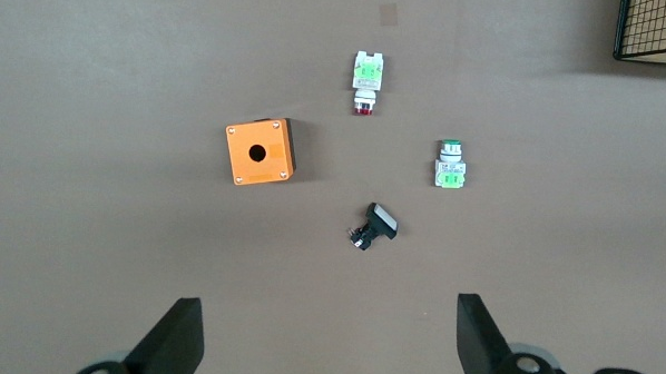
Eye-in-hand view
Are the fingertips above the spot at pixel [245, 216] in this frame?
no
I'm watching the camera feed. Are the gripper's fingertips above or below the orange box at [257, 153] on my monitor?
below
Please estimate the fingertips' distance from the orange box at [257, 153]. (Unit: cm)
40.6 cm
